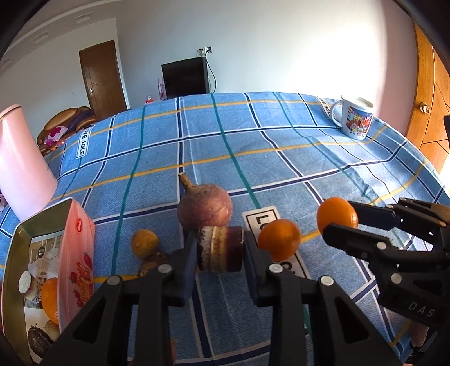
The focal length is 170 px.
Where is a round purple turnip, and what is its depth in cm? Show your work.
Position in the image: (205, 205)
Edge pixels: (179, 201), (232, 203)
Size in the image = √((232 − 179)² + (203 − 201)²) = 53 px
Actual size ≈ 4.5 cm
Depth = focal length × actual size ÷ size in the image = 170 × 4.5 ÷ 53 = 14.4 cm
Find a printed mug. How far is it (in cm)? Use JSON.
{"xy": [357, 125], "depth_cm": 29.1}
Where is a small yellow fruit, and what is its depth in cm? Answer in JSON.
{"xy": [144, 240], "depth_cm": 13.3}
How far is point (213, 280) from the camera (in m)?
0.127
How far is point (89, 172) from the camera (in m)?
0.261
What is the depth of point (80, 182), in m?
0.243
